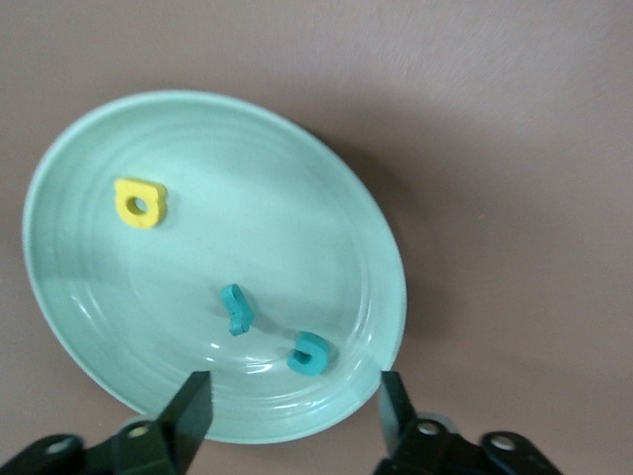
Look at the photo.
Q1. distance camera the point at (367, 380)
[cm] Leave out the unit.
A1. 20.1

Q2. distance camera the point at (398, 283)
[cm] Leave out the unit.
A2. 17.5

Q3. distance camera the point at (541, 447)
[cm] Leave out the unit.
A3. 23.3

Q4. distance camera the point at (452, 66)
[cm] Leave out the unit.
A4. 16.1

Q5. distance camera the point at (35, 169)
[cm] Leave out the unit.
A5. 21.0

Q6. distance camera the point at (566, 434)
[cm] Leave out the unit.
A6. 22.6

